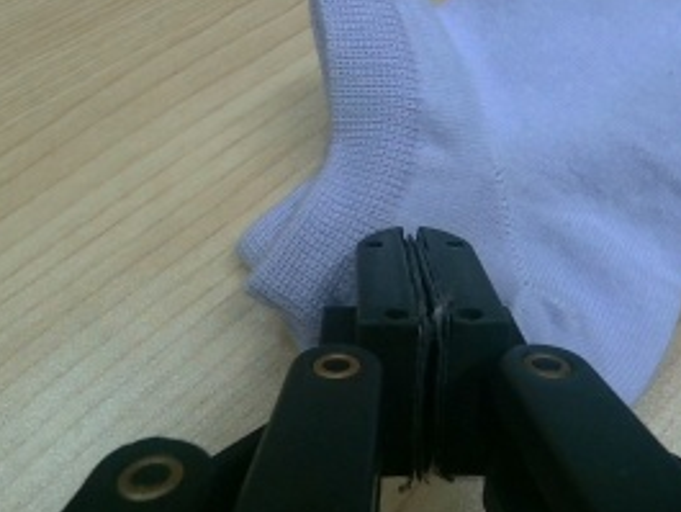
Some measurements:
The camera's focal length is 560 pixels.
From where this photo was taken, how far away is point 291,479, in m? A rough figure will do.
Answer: about 0.05 metres
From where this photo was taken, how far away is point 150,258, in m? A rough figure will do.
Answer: about 0.12 metres
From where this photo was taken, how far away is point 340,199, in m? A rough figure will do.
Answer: about 0.10 metres
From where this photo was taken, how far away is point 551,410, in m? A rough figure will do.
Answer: about 0.06 metres
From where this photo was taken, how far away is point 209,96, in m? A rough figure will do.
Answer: about 0.14 metres
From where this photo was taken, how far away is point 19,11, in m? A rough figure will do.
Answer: about 0.16 metres
